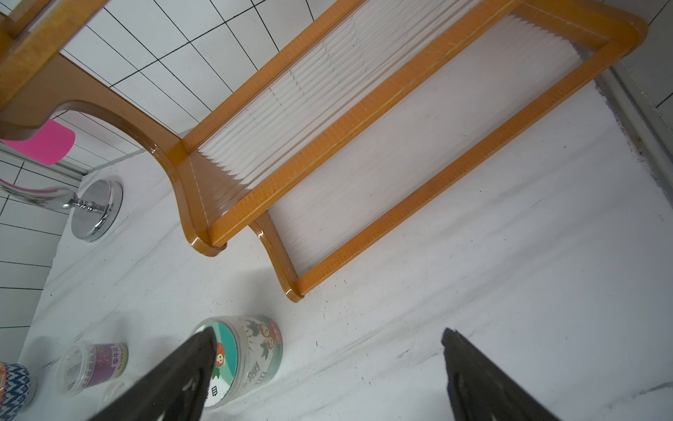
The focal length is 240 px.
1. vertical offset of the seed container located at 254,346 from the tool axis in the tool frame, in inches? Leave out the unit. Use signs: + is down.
6.4
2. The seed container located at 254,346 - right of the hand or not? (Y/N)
N
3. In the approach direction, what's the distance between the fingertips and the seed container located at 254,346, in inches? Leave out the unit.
4.5
